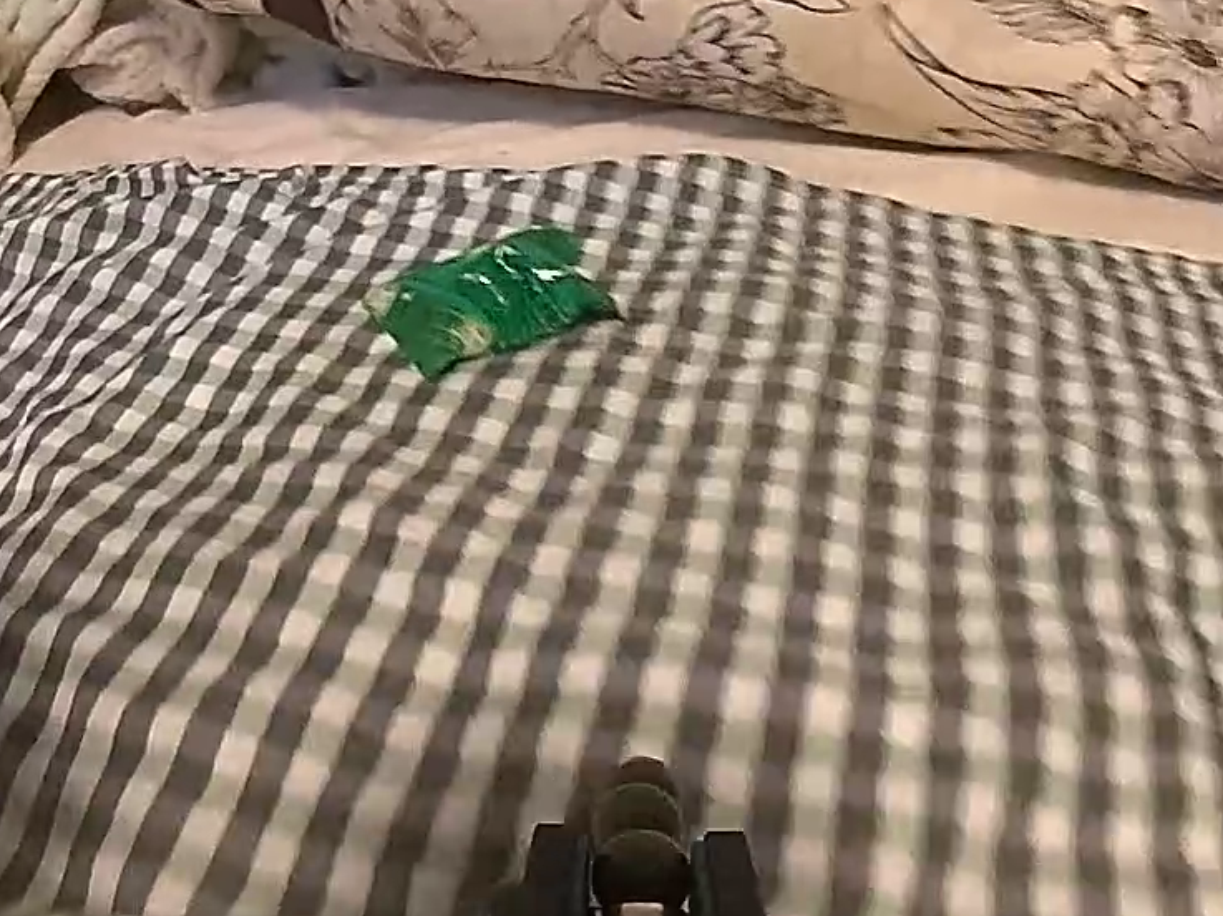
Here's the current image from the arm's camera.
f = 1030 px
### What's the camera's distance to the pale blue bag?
not found

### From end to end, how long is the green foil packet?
7.3cm

